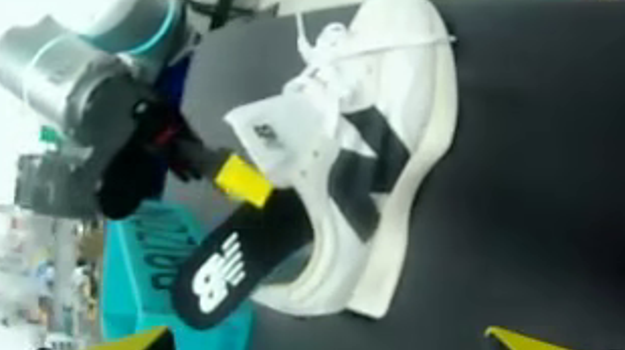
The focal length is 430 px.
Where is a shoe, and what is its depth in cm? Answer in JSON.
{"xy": [359, 128], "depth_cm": 31.6}
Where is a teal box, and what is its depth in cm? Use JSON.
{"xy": [148, 243], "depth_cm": 63.5}
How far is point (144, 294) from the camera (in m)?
0.495
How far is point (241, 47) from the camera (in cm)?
73.6
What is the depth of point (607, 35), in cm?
22.4
